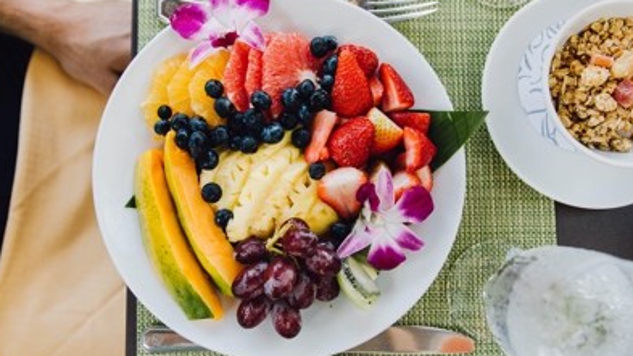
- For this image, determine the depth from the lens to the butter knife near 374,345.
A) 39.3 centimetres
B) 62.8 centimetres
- B)
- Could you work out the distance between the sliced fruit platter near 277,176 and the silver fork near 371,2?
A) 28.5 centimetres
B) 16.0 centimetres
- B)
